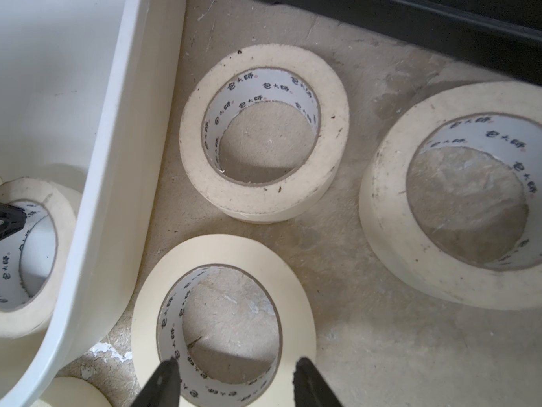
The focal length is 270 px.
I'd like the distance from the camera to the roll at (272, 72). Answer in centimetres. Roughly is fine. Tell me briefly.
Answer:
It's roughly 19 cm from the lens.
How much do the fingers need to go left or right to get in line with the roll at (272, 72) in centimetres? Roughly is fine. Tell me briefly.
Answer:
From here, 3 cm right.
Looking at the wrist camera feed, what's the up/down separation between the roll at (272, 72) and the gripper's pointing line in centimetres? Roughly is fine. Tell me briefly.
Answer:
Go 9 cm up.
